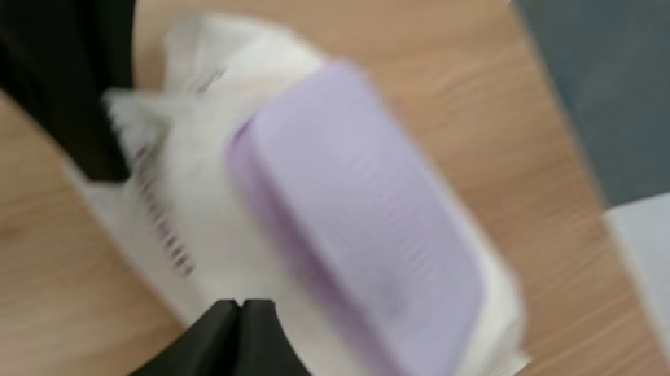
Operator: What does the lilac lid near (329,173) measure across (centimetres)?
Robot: 6.5 cm
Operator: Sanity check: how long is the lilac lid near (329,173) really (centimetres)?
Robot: 11.8 cm
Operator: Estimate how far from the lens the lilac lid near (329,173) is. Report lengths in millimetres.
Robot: 180 mm
